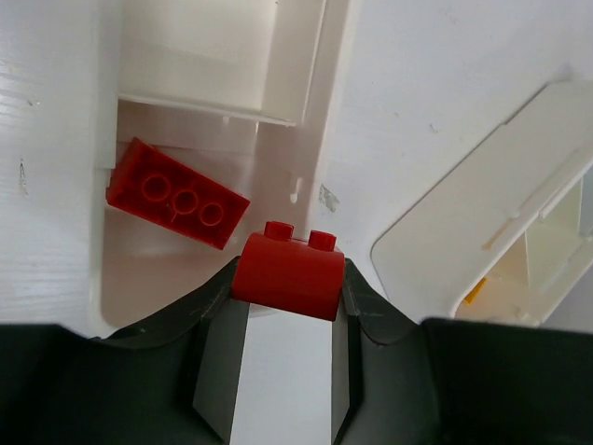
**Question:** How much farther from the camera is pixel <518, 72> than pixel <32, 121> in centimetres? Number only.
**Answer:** 18.1

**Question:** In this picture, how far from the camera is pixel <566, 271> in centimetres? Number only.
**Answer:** 35.4

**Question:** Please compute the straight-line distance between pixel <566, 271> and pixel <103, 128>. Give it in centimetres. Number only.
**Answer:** 41.1

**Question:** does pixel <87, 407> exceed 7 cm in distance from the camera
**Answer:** no

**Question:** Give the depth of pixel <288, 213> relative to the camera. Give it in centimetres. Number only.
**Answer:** 19.5

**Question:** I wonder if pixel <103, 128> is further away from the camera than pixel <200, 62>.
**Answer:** no

